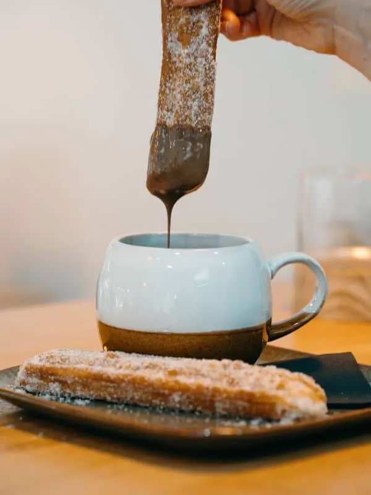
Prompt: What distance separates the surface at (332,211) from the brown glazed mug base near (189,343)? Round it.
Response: approx 33 centimeters

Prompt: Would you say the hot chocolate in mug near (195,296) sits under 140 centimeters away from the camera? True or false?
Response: true

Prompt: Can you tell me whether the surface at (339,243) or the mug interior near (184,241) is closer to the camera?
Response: The nearer one is the mug interior near (184,241).

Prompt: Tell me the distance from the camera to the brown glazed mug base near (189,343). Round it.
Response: Somewhere near 60 centimeters.

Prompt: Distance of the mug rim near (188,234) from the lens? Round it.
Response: Somewhere near 68 centimeters.

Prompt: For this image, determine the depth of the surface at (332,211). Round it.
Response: Roughly 90 centimeters from the viewpoint.

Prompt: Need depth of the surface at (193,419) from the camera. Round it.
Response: Looks like 53 centimeters.

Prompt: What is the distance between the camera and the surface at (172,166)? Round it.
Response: I'd estimate 65 centimeters.

